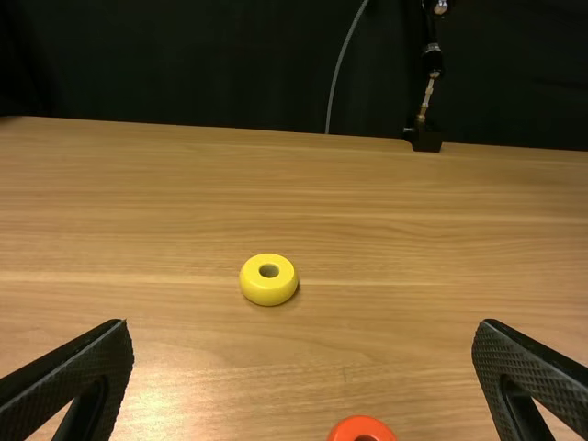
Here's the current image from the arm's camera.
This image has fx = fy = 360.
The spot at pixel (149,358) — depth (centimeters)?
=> Approx. 24.2 cm
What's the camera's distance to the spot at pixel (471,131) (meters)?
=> Approx. 0.731 m
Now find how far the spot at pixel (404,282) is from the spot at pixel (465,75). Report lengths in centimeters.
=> Approx. 52.5 cm
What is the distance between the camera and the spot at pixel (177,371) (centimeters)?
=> Approx. 23.7 cm
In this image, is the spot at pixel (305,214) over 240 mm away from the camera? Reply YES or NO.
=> YES
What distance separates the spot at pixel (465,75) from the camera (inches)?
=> Approx. 26.5 in
